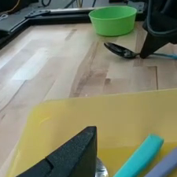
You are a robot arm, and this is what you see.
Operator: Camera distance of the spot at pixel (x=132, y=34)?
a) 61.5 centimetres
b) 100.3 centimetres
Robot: a
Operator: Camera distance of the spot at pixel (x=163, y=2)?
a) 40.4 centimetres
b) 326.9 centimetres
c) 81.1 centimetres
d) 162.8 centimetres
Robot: a
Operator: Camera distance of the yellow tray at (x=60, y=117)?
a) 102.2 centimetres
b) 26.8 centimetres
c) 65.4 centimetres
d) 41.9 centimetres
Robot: b
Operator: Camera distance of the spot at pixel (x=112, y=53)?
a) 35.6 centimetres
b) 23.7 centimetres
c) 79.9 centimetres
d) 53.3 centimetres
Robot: d
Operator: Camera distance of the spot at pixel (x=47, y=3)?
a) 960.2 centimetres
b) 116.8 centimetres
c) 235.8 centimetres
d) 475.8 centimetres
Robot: d
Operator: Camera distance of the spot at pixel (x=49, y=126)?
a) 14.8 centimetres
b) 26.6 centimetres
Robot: b
